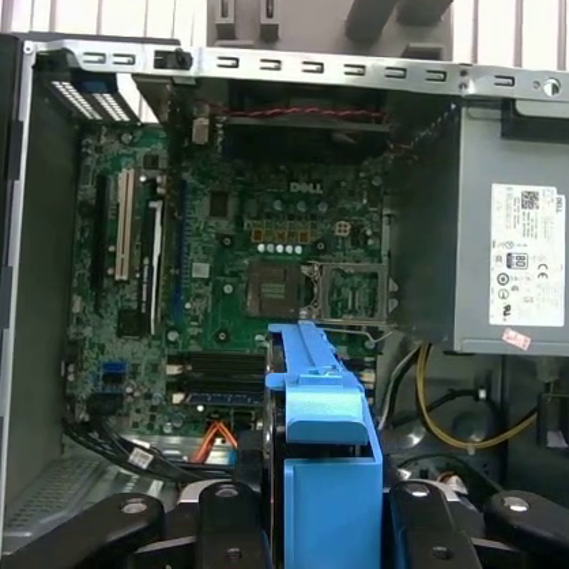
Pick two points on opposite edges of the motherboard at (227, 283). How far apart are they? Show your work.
True size ≈ 24.8 cm
Endpoints: (72, 273), (389, 295)
Size in the image = √((389 − 72)² + (295 − 273)²) = 318 px
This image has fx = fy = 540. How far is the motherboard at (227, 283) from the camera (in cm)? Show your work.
Distance = focal length × true size / size in the image = 540 × 24.8 / 318 = 42.1 cm
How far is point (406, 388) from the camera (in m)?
0.43
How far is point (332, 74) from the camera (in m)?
0.28
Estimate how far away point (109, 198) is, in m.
0.42
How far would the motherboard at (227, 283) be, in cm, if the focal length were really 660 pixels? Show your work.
Distance = focal length × true size / size in the image = 660 × 24.8 / 318 = 51.5 cm
